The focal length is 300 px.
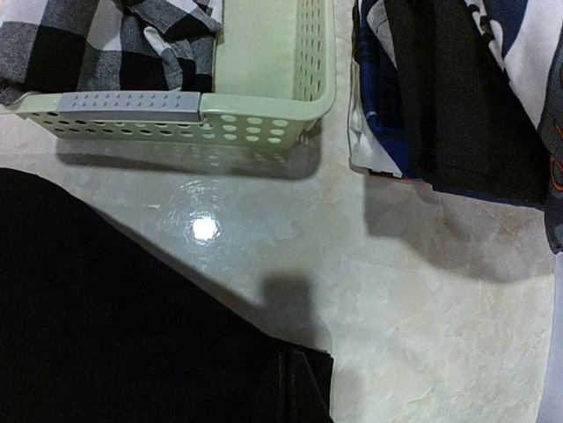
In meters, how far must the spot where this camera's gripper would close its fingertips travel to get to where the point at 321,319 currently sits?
0.113

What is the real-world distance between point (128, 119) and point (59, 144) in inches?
4.58

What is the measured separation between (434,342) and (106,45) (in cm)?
33.0

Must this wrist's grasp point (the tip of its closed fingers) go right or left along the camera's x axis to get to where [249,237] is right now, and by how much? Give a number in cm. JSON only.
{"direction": "left", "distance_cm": 2.4}

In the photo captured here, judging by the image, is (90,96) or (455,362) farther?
(455,362)

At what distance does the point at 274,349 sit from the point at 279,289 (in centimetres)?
4.1

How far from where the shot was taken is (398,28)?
0.132 m

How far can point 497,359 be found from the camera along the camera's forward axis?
0.704 ft

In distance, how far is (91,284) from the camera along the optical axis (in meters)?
0.148

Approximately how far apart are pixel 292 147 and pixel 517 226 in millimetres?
242

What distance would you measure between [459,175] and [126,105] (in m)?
0.151

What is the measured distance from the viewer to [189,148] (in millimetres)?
208

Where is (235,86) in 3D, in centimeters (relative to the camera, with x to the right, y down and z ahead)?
(-3.7, -9.7, 22.0)

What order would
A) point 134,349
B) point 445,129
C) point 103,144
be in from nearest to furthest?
point 445,129 → point 134,349 → point 103,144

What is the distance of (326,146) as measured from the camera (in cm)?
22.3

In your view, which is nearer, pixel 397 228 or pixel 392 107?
pixel 392 107

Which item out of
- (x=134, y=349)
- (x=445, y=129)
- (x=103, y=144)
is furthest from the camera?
(x=103, y=144)

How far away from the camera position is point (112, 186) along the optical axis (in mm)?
196

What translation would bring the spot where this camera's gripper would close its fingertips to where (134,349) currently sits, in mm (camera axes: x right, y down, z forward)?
(-87, 27, 53)

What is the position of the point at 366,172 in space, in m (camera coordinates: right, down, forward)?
(0.064, -0.029, 0.225)

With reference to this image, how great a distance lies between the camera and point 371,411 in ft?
0.632

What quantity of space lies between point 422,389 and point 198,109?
0.260 metres

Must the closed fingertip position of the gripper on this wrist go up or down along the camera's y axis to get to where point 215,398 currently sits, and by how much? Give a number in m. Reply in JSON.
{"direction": "down", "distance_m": 0.063}

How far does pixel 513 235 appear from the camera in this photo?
0.238 metres

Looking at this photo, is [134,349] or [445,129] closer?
[445,129]

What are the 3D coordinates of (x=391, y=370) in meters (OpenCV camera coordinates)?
(0.085, 0.124, 0.201)

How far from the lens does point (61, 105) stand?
4.69 inches
